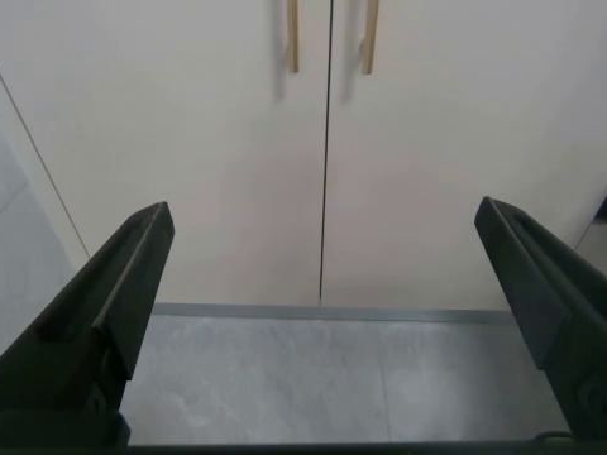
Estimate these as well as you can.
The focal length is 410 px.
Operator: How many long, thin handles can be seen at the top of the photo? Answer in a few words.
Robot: Two handles
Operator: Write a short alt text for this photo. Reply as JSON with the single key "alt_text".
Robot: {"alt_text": "A gripper's two dark fingers in front of a closed pale cupboard on a grey floor"}
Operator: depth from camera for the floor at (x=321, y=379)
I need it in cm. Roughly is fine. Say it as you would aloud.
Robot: Seventy-eight centimetres.
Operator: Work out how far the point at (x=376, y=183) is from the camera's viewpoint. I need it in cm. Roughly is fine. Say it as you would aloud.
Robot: Fifty-nine centimetres.
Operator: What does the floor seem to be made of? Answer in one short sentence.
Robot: It seems to be made of grey stone-look tiles.
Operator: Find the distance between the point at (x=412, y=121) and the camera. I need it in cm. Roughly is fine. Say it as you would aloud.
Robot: Fifty-two centimetres.
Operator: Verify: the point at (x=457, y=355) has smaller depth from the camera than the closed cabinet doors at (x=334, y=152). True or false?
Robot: False.
